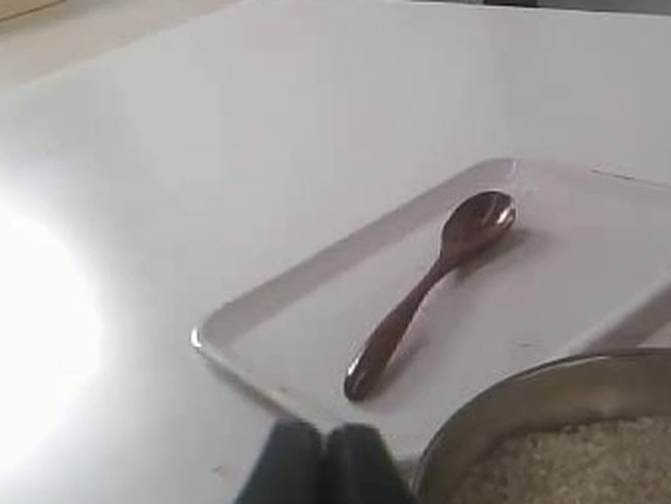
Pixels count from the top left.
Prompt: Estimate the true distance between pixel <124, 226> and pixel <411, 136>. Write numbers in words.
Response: twenty-two centimetres

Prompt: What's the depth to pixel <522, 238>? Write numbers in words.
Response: fifty-six centimetres

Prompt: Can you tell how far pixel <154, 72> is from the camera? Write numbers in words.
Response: one hundred ten centimetres

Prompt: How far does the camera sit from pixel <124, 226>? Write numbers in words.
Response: seventy-one centimetres

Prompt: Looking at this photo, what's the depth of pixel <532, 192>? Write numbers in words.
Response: sixty-one centimetres

